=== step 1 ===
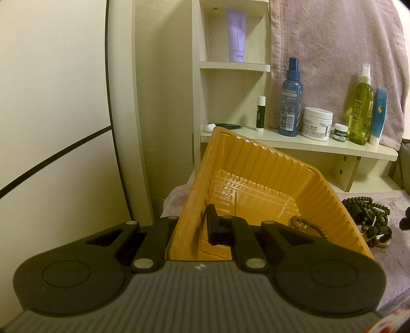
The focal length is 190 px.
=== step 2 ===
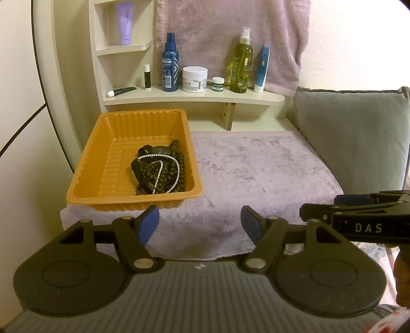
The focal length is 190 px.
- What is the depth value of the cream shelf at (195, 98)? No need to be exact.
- 44 centimeters
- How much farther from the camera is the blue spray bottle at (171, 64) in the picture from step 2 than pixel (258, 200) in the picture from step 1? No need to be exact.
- 14 centimeters
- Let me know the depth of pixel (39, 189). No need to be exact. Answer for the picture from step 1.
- 22 centimeters
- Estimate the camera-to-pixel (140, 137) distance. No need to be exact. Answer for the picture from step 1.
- 46 centimeters
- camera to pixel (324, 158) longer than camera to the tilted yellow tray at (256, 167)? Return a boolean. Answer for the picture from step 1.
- True
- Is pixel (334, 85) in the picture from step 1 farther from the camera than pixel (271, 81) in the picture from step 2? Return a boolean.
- False
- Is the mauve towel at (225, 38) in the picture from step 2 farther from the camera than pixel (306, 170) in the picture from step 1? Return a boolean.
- True
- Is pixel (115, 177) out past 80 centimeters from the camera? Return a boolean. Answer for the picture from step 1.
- False
